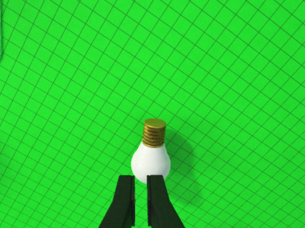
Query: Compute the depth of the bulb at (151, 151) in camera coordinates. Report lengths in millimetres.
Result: ~191 mm
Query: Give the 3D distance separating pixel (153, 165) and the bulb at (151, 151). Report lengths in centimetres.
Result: ~1.0 cm
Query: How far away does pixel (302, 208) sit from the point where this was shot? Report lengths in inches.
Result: ~9.6 in
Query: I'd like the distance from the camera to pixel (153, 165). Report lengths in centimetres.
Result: ~19.1 cm
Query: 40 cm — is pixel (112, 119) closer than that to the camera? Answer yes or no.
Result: yes
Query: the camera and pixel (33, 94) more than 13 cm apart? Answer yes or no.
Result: yes
